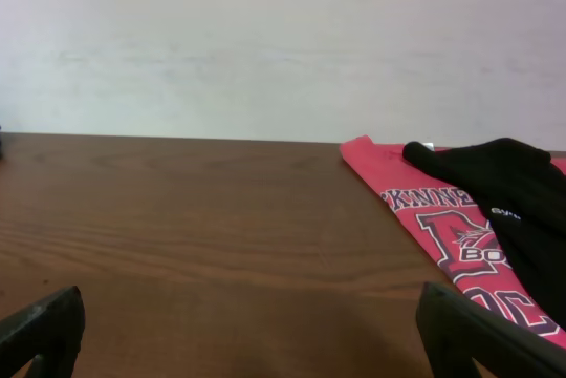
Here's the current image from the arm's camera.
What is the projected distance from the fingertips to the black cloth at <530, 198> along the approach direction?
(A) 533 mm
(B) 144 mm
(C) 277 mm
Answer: (C) 277 mm
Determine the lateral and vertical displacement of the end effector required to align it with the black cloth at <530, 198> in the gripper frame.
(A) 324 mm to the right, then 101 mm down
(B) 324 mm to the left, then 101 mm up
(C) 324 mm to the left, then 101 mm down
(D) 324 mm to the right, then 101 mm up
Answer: (A) 324 mm to the right, then 101 mm down
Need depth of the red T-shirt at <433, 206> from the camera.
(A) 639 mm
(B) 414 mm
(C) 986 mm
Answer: (B) 414 mm
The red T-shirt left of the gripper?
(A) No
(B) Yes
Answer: (A) No
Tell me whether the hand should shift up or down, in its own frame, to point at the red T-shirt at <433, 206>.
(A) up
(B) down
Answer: (B) down
